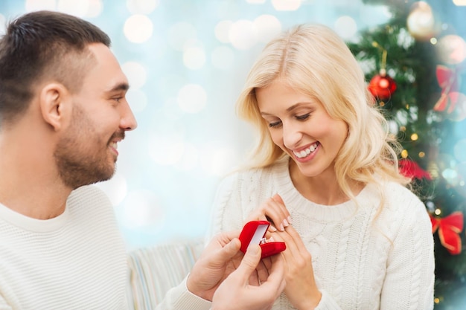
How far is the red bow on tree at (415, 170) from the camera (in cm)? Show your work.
Endpoints: (399, 163), (431, 179)
Real size ≈ 14.4 cm
Size in the image = sqrt((431 - 399)^2 + (179 - 163)^2) = 36 px
Focal length ≈ 570 px
Depth = focal length * real size / size in the image = 570 * 14.4 / 36 = 228.0 cm
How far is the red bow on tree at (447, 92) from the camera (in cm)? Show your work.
Endpoints: (445, 65), (442, 111)
Real size ≈ 18.9 cm
Size in the image = sqrt((445 - 442)^2 + (111 - 65)^2) = 46 px
Depth = focal length * real size / size in the image = 570 * 18.9 / 46 = 234.2 cm
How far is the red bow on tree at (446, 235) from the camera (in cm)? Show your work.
Endpoints: (455, 211), (455, 254)
Real size ≈ 17.9 cm
Size in the image = 254 - 211 = 43 px
Depth = focal length * real size / size in the image = 570 * 17.9 / 43 = 237.3 cm
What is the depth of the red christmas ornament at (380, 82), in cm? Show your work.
Endpoints: (373, 76), (390, 96)
Real size ≈ 10.6 cm
Size in the image = sqrt((390 - 373)^2 + (96 - 76)^2) = 26 px
Depth = focal length * real size / size in the image = 570 * 10.6 / 26 = 232.4 cm
